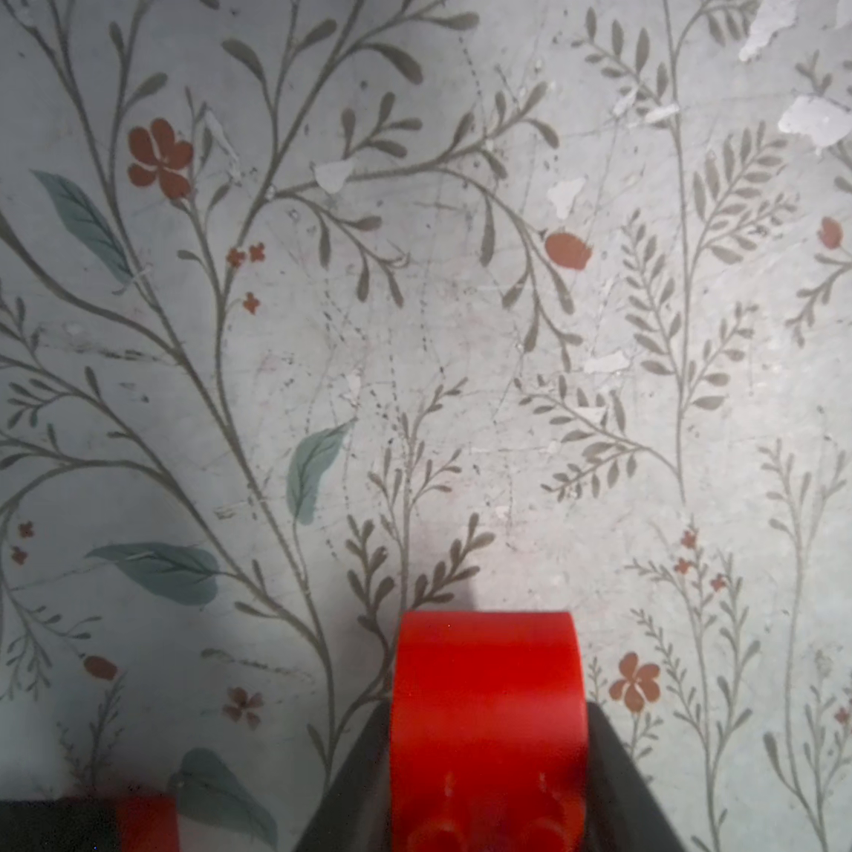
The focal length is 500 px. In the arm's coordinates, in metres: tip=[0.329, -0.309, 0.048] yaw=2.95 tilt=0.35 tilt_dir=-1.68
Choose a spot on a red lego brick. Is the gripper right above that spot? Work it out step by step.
Red lego brick: pixel (486, 717)
Spot straight below the gripper: (483, 725)
Offset right in the picture ≈ 0.001 m
Offset up in the picture ≈ 0.011 m
Picture right, in the arm's axes = (cos(yaw), sin(yaw)) = (cos(2.95), sin(2.95)) = (-0.982, 0.190)
Picture up, in the arm's axes = (-sin(yaw), cos(yaw)) = (-0.190, -0.982)
Move = offset right · picture right + offset up · picture up = 0.001 · (-0.982, 0.190) + 0.011 · (-0.190, -0.982) = (-0.003, -0.011) m
Goal = tip + move = (0.329, -0.309) + (-0.003, -0.011) = (0.326, -0.320) m
Length of the move = √((-0.003)² + (-0.011)²) = 0.011 m
Lined up (within 0.02 m)? 0.011 < 0.02, so yes
